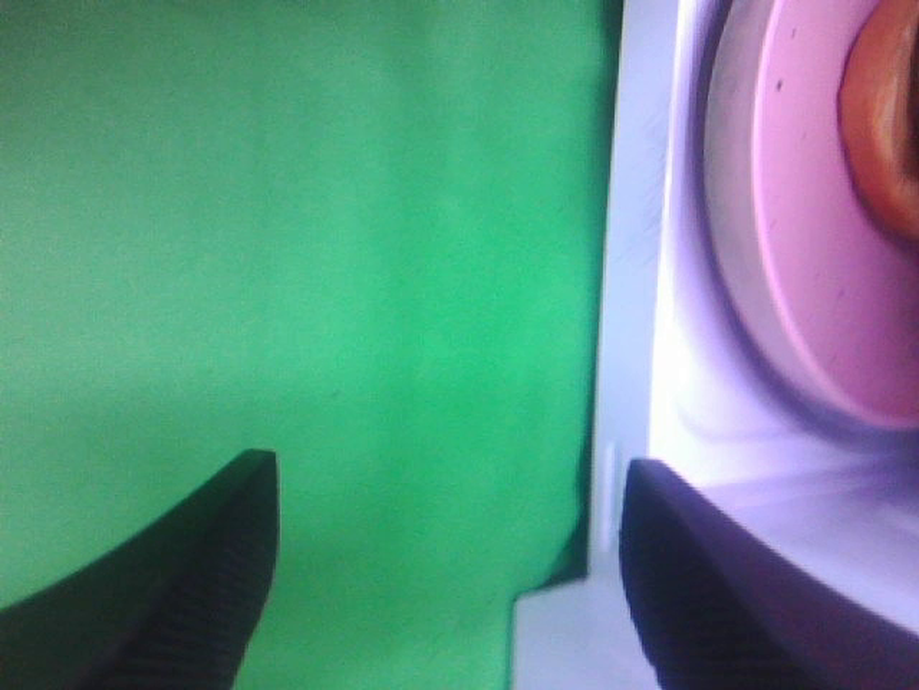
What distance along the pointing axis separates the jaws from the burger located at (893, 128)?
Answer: 16.1 cm.
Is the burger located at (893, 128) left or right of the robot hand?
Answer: Hmm, right.
